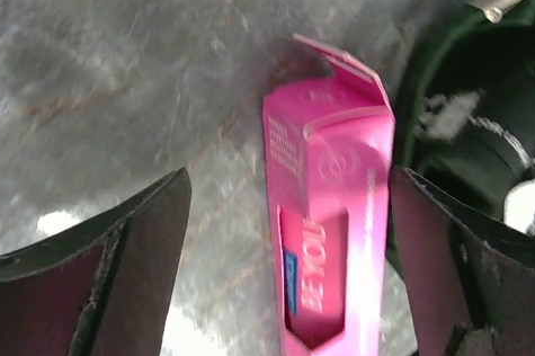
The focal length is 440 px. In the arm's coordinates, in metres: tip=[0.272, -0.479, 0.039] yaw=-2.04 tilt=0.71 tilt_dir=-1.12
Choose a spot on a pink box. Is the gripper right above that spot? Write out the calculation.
Pink box: at (329, 124)
Where the gripper would land: (289, 180)
Gap right in the picture ≈ 0.008 m
Gap up in the picture ≈ 0.022 m
Picture right, in the arm's axes = (cos(yaw), sin(yaw)) = (cos(-2.04), sin(-2.04)) = (-0.452, -0.892)
Picture up, in the arm's axes = (-sin(yaw), cos(yaw)) = (0.892, -0.452)
Move = gap right × picture right + gap up × picture up = 0.008 × (-0.452, -0.892) + 0.022 × (0.892, -0.452) = (0.016, -0.017) m
Target = tip + move = (0.272, -0.479) + (0.016, -0.017) = (0.288, -0.496) m
Distance to move = √(0.016² + (-0.017)²) = 0.023 m
Lined up (within 0.02 m)? 0.023 ≥ 0.02, so no
